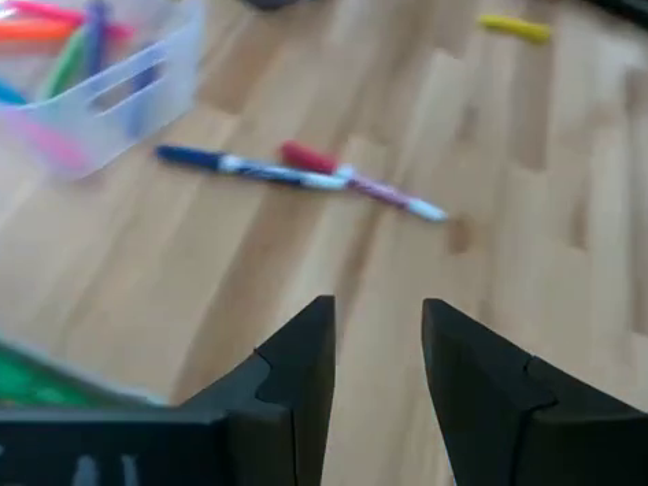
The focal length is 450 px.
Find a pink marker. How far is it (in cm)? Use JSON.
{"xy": [299, 156], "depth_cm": 33.9}
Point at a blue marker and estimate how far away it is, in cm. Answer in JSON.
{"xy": [226, 163], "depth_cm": 31.8}
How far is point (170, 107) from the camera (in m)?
0.316
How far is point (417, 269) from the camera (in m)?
0.329
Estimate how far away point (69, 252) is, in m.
0.273
